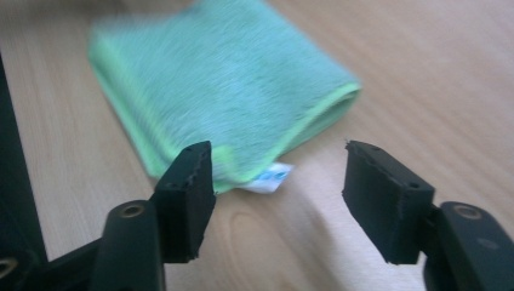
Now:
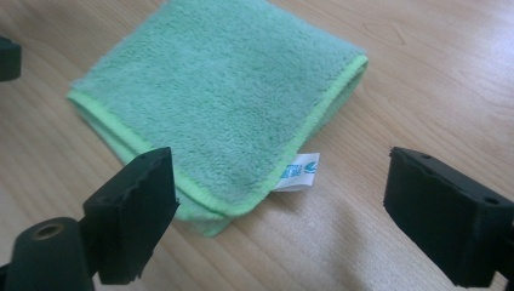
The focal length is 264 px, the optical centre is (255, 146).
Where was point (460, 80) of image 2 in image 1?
out of view
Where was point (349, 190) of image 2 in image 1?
[502, 99]
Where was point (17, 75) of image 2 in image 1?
moved
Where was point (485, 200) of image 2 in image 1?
on the gripper
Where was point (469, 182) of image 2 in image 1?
on the gripper
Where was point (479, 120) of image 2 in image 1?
out of view
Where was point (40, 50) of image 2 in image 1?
out of view
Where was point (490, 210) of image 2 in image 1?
on the gripper
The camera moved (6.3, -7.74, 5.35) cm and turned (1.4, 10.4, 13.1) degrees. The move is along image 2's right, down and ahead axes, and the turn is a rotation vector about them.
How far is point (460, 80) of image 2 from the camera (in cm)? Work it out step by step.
Match in image 1: out of view, so can't triangulate
Depth ~ 16.2 cm
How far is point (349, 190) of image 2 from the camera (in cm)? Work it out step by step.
Match in image 1: (502, 99)
Lens distortion: small
Corrected for the turn = (502, 99) rotated by (-1.4, -10.4, -13.1) degrees = (410, 69)
Parallax in y = 69 - 190 = -121 px
Pixels from centre = 69 - 146 = -77 px
Depth = (focal length * move down - pixels from centre * move ahead) / parallax = (264 * (-7.74) - (-77) * 5.35) / (-121) = (-2043.36 - (-411.95)) / (-121) = -1631.41 / (-121) = 13.5 cm
